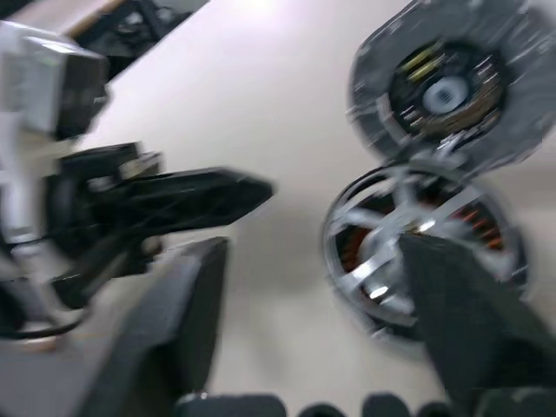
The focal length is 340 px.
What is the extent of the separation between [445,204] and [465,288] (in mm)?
68

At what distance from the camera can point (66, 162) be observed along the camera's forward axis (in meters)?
0.162

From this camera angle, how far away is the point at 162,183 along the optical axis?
169 millimetres

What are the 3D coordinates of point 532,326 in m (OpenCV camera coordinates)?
(0.048, 0.022, 0.063)

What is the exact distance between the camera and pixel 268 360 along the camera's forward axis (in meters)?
0.185

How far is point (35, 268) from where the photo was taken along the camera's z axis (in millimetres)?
157

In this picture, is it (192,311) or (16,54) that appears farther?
(16,54)

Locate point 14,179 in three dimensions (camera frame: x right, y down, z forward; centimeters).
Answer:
(-11.5, -1.3, 15.0)

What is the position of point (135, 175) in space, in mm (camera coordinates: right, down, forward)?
(-71, -17, 177)

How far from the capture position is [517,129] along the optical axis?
0.130 meters

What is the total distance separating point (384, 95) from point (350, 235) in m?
0.062

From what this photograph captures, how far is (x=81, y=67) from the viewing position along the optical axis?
15.3cm

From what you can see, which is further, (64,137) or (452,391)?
(64,137)

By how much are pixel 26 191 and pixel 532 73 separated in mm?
208

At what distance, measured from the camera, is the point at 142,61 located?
0.547 meters

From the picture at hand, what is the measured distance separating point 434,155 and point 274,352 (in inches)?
5.07

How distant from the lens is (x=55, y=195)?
0.160 m

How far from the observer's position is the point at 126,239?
0.559 feet

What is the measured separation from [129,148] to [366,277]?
136 mm
